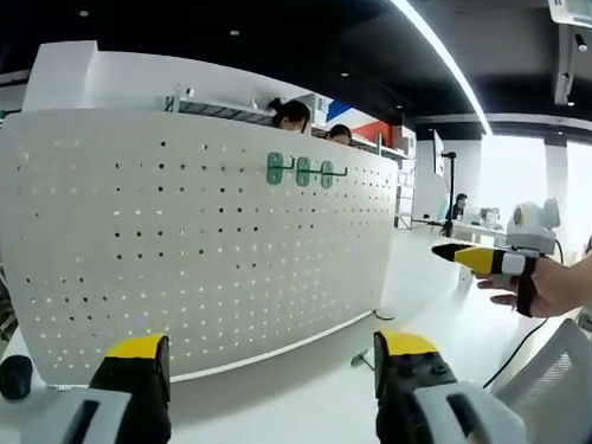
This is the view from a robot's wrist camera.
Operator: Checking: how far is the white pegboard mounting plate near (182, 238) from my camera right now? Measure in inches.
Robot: 10.9 in.
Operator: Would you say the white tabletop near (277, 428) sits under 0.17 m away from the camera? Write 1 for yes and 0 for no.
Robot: 0
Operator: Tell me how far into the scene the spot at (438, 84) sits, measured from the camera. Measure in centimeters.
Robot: 309.5 cm, roughly.
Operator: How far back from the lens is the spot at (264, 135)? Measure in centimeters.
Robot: Looks like 32.3 cm.
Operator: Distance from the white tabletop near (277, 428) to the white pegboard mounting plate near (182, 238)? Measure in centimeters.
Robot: The distance is about 27.2 cm.
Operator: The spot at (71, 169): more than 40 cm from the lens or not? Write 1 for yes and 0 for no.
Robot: 0
